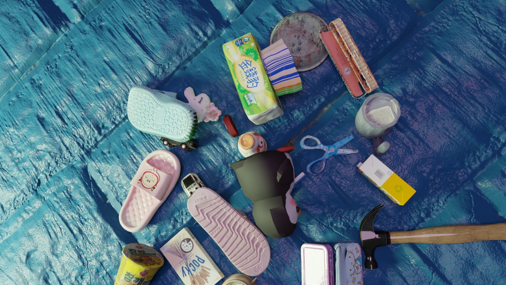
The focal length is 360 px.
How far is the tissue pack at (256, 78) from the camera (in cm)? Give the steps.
Edges: (236, 38), (268, 121)
Actual size parallel to the image plane ~ 20.9 cm
Size in pixels = sqrt((268 - 236)**2 + (121 - 38)**2) = 89 px
Depth = focal length * actual size / size in pixels = 360 * 20.9 / 89 = 84.5 cm
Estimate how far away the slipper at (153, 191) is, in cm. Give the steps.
Edges: (170, 152), (126, 230)
Actual size parallel to the image plane ~ 22.2 cm
Size in pixels = sqrt((170 - 126)**2 + (230 - 152)**2) = 90 px
Depth = focal length * actual size / size in pixels = 360 * 22.2 / 90 = 88.8 cm
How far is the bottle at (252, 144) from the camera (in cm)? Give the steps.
Edges: (237, 148), (264, 139)
Actual size parallel to the image plane ~ 6.5 cm
Size in pixels = sqrt((264 - 237)**2 + (148 - 139)**2) = 28 px
Depth = focal length * actual size / size in pixels = 360 * 6.5 / 28 = 83.6 cm
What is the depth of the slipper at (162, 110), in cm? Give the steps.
Edges: (127, 104), (197, 123)
Actual size parallel to the image plane ~ 18.0 cm
Size in pixels = sqrt((197 - 127)**2 + (123 - 104)**2) = 73 px
Depth = focal length * actual size / size in pixels = 360 * 18.0 / 73 = 88.8 cm
